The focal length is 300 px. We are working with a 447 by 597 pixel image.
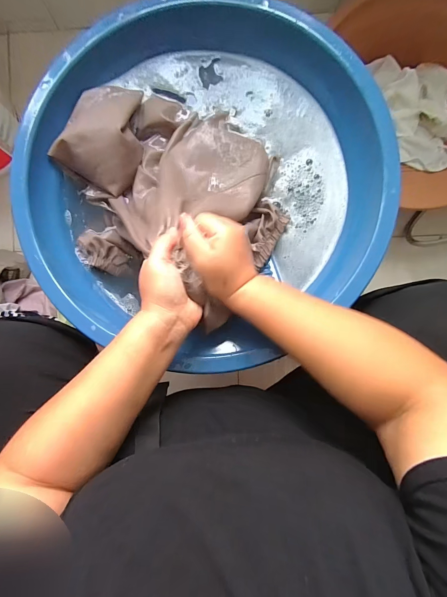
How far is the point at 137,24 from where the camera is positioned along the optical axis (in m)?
0.424

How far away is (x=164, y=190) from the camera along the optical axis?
37.5cm

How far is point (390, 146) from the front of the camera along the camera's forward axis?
0.406 m

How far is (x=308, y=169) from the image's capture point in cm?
45.9

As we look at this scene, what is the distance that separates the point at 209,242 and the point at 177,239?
0.035m

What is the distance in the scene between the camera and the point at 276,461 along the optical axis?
214 mm

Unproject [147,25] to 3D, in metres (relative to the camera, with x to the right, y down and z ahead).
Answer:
(-0.104, -0.366, 0.432)

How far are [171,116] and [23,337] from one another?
36.6 centimetres

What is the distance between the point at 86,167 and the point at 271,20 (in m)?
0.313

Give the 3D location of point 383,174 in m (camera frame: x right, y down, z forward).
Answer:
(0.200, -0.153, 0.403)

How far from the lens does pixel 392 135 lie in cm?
40.9

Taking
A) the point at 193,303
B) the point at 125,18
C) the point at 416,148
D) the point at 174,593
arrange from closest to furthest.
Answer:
the point at 174,593 < the point at 193,303 < the point at 125,18 < the point at 416,148

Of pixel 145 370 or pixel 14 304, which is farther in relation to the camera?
pixel 14 304

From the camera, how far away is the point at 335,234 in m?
0.453

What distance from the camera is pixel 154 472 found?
0.689 feet

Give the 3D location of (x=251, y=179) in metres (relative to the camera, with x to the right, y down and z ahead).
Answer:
(0.038, -0.161, 0.428)

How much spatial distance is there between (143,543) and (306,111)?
0.537 m

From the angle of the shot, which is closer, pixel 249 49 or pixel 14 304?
pixel 249 49

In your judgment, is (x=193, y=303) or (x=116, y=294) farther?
(x=116, y=294)

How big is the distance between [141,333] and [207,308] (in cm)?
8.4

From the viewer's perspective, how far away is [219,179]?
42.2cm

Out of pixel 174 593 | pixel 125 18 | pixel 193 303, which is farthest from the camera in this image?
pixel 125 18
